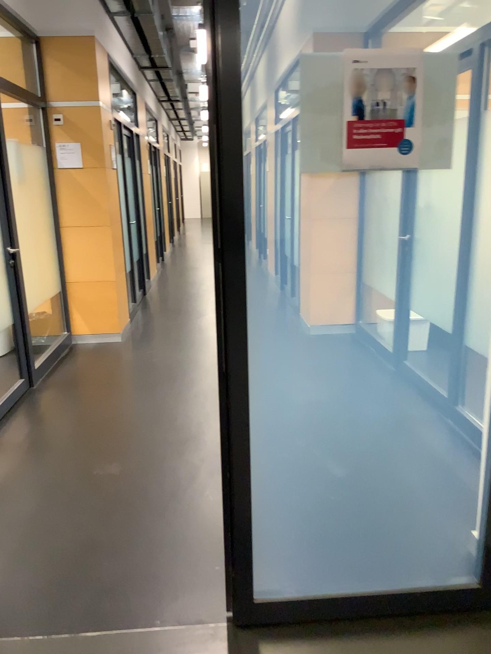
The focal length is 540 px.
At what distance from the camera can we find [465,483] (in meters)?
1.68

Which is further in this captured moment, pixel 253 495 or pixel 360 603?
pixel 360 603

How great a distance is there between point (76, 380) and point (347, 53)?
3.30 meters

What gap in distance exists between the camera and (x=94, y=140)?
465cm

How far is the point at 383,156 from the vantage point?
1.42 meters

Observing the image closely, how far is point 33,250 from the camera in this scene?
12.7ft

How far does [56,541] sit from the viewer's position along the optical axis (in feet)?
7.34

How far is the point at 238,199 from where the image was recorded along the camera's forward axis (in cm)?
145

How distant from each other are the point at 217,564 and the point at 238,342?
1025mm

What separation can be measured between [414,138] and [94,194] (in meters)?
3.83

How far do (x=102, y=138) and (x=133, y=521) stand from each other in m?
3.39

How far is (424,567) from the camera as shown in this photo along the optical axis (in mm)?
1776

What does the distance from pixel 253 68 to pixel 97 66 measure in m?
3.73

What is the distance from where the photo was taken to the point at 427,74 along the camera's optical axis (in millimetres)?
1385

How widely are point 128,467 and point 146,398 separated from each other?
93cm

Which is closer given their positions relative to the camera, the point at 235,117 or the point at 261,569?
the point at 235,117

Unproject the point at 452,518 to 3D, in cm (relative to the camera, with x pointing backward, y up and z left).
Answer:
(-172, -63, -66)

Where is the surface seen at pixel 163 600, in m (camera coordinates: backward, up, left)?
(-1.91, -0.99, 0.29)

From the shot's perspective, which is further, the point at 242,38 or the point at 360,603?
the point at 360,603

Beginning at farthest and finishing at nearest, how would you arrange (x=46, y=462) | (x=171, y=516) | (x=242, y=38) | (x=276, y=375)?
(x=46, y=462) → (x=171, y=516) → (x=276, y=375) → (x=242, y=38)

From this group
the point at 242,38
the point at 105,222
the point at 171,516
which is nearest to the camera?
the point at 242,38

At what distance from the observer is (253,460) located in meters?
1.62

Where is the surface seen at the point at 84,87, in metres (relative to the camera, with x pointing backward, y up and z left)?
(-4.61, 1.98, 1.36)
